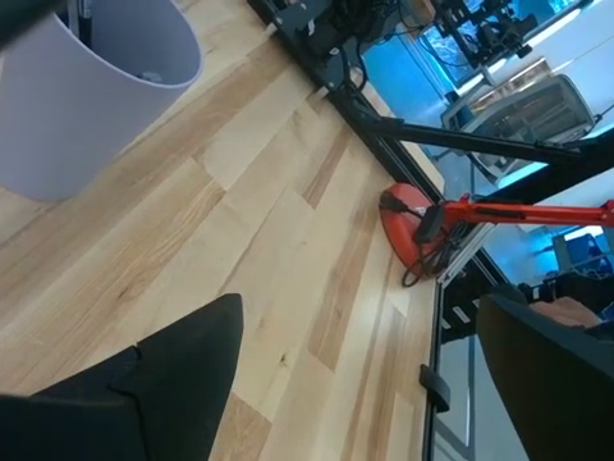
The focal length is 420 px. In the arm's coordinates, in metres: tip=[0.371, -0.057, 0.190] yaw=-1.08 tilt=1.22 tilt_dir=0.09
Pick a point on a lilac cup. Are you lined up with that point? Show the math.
Lilac cup: pixel (79, 90)
Going straight down, the gripper lands at: (77, 441)
Error right in the image ≈ -0.084 m
Error up in the image ≈ 0.117 m
Image right, in the arm's axes = (cos(yaw), sin(yaw)) = (cos(-1.08), sin(-1.08)) = (0.471, -0.882)
Image up, in the arm's axes = (-sin(yaw), cos(yaw)) = (0.882, 0.471)
Move = error right * image right + error up * image up = -0.084 * (0.471, -0.882) + 0.117 * (0.882, 0.471) = (0.064, 0.129) m
Goal = tip + move = (0.371, -0.057) + (0.064, 0.129) = (0.435, 0.072) m
Length of the move = sqrt(0.064^2 + 0.129^2) = 0.144 m
Lined up (within 0.02 m)? 0.144 >= 0.02, so no
